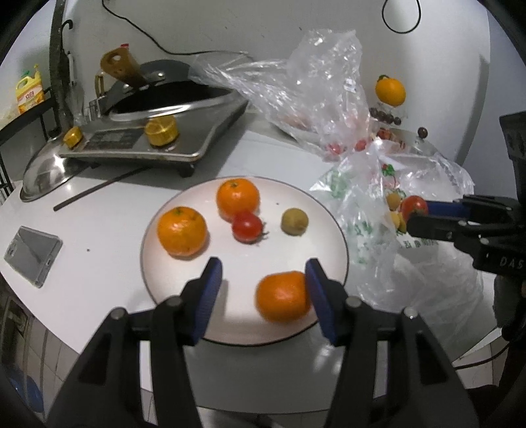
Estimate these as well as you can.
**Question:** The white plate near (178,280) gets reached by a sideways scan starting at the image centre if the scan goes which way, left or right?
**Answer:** left

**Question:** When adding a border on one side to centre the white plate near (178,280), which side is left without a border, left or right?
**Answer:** right

